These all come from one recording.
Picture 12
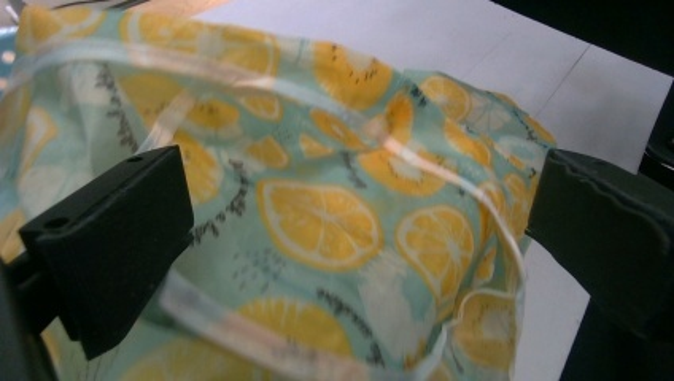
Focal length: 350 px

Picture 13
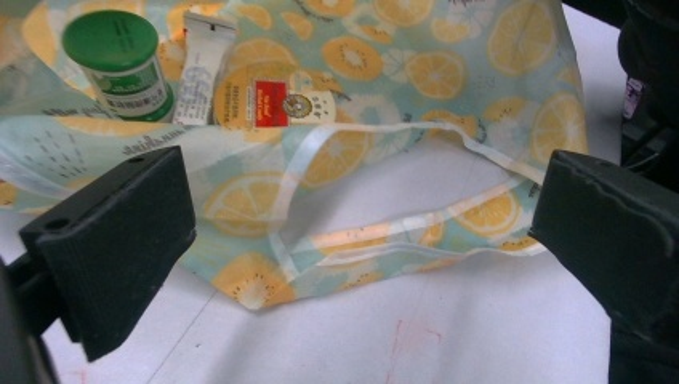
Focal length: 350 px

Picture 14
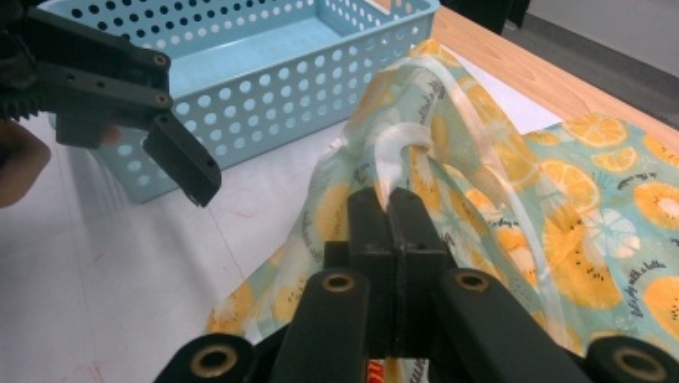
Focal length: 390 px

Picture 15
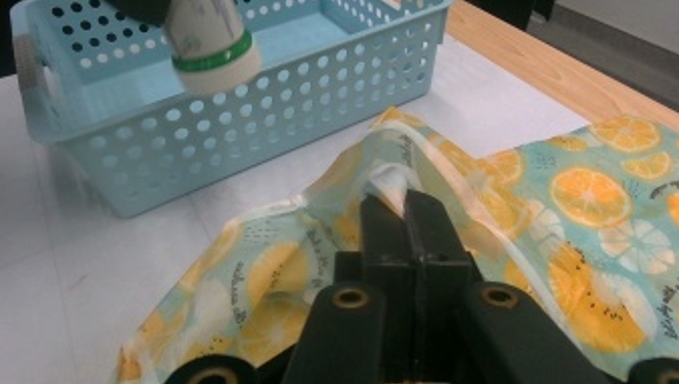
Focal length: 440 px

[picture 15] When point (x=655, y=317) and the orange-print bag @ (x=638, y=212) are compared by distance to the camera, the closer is point (x=655, y=317).
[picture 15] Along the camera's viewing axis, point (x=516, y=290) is 2.9 inches out.
